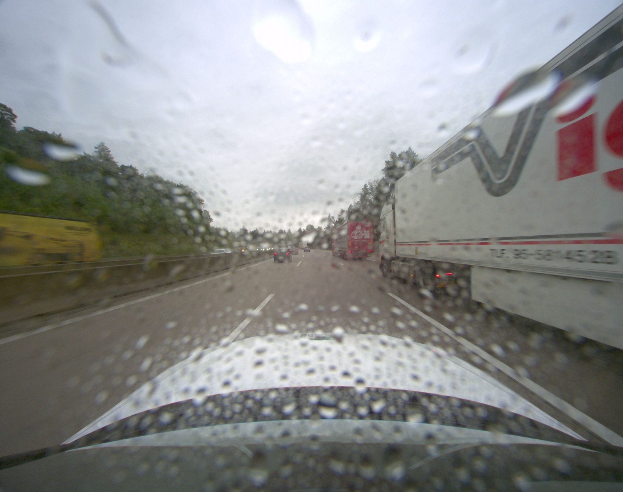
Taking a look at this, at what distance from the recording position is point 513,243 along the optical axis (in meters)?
3.80

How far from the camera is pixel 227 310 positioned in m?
5.82

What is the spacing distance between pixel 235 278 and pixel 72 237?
15.2 meters

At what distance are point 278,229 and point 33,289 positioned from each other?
1680cm

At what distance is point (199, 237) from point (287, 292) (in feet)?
246

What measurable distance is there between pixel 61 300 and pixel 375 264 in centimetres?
1678

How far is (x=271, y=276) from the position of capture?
12.4m

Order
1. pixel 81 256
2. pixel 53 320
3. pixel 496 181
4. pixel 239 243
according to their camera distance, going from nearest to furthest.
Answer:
pixel 496 181
pixel 53 320
pixel 81 256
pixel 239 243

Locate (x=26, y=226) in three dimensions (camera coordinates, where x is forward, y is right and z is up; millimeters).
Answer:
(14627, -18177, 1097)

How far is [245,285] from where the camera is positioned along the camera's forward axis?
955 cm

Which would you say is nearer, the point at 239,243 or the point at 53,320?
the point at 53,320

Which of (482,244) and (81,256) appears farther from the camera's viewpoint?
(81,256)

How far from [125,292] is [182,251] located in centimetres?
5248

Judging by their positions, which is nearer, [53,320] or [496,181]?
[496,181]

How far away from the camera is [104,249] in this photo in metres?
20.0

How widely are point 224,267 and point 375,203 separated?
47.3 feet

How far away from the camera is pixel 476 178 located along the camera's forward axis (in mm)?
4680

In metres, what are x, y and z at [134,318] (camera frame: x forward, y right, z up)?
(5.28, -4.10, -1.65)

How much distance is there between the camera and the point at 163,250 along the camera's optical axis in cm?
4729

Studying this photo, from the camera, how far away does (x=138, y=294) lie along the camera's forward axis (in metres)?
8.21

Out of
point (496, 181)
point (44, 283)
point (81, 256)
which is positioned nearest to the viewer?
point (496, 181)

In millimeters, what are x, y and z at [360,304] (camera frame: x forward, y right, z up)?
(6090, 1158, -1546)

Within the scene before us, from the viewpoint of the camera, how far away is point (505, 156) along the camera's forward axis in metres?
3.95
